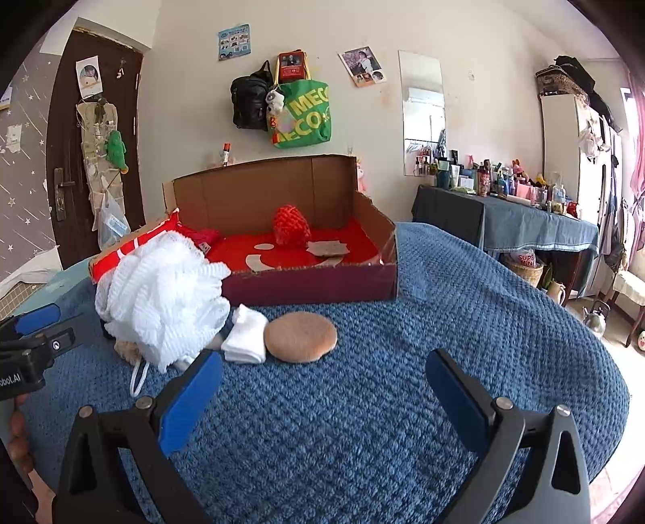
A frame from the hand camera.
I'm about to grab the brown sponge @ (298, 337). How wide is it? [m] 0.05 m
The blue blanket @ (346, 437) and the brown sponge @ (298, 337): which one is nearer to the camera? The blue blanket
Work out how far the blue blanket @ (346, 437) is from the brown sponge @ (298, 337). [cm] 8 cm
